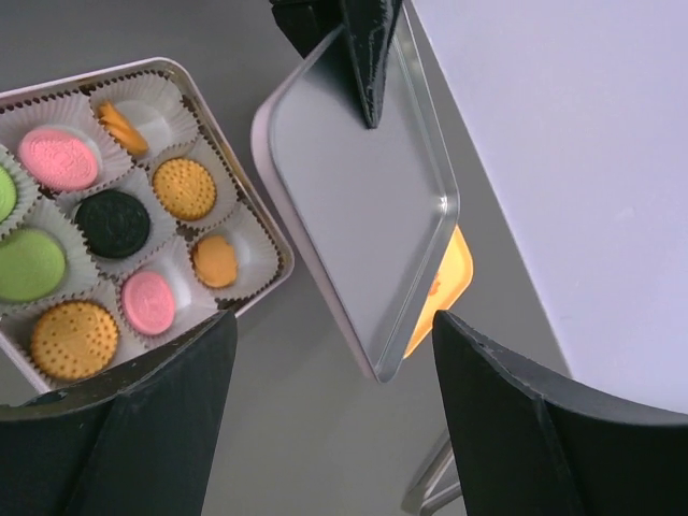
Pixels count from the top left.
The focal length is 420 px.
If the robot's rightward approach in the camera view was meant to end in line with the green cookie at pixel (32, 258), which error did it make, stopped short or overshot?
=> Overshot
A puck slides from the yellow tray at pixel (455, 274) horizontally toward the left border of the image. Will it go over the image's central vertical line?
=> Yes
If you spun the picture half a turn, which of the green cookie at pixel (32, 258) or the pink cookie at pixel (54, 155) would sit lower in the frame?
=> The pink cookie
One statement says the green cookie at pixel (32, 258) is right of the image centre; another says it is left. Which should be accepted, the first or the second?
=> The second
